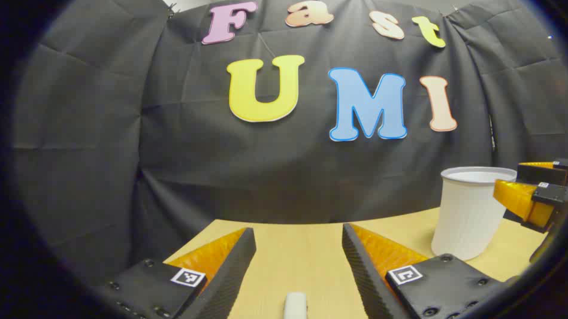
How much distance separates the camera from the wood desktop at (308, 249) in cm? 50.3 centimetres
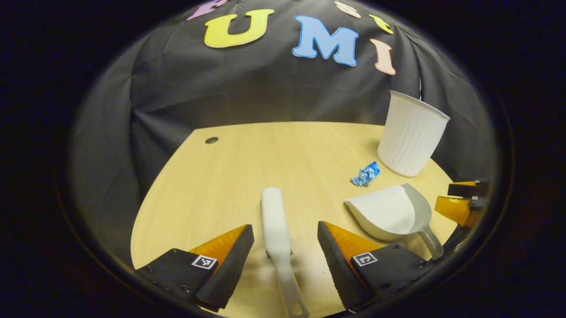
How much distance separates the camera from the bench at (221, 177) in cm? 32.4 centimetres
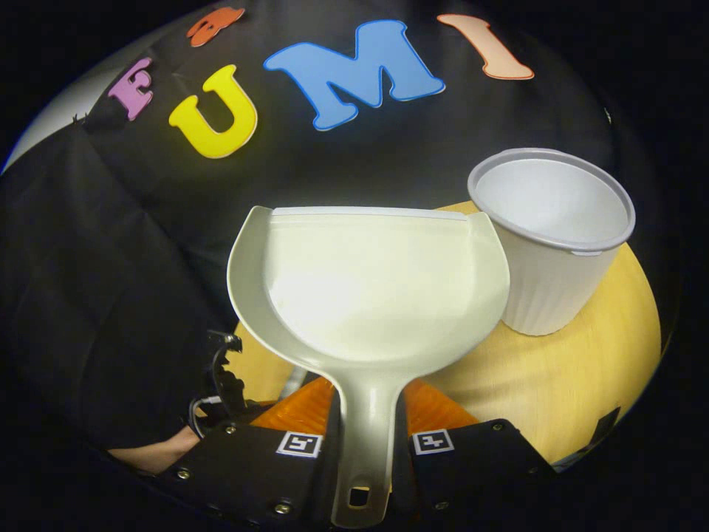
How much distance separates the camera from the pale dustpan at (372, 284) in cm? 16.3 centimetres
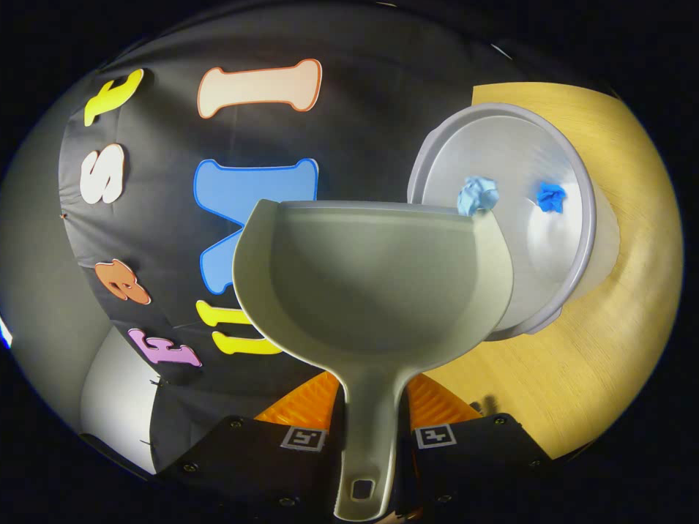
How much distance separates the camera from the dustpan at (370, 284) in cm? 16.2 centimetres
